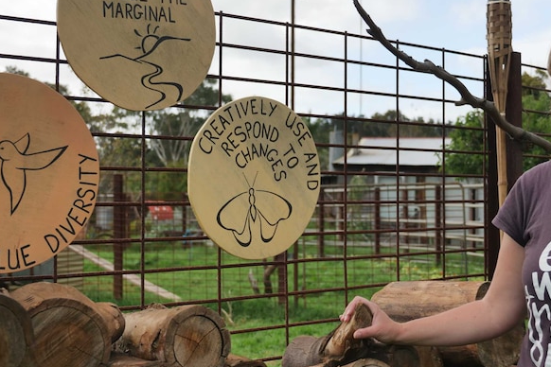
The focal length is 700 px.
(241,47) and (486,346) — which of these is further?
(241,47)

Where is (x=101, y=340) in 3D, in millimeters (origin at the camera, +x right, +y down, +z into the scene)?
(-518, 468, 2113)

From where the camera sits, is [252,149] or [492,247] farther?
[492,247]

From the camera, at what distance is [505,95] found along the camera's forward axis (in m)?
4.30

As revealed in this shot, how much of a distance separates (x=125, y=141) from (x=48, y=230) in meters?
19.1

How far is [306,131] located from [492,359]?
1.34 m

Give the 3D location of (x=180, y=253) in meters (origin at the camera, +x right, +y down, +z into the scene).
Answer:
(-2.33, 1.71, 17.30)

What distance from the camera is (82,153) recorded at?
2.74 m

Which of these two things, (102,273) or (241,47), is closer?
(102,273)

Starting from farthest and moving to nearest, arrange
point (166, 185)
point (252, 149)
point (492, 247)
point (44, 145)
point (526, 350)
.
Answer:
point (166, 185), point (492, 247), point (252, 149), point (44, 145), point (526, 350)

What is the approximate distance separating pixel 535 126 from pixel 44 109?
29.9 feet

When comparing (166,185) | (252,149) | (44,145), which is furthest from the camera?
(166,185)

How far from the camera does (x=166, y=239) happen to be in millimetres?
2896

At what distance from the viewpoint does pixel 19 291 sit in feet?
6.87

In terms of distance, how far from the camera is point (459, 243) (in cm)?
1470

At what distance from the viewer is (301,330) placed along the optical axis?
274 inches

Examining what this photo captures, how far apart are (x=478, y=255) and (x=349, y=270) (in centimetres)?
323

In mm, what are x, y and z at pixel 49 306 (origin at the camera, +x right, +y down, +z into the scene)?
(-639, 351, 2014)

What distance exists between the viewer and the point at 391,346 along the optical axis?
2846 millimetres

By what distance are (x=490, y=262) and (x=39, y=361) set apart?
3.35 meters

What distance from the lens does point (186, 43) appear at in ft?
10.2

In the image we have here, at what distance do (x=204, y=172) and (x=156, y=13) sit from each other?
0.71 metres

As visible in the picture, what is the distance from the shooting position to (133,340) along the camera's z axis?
93.8 inches
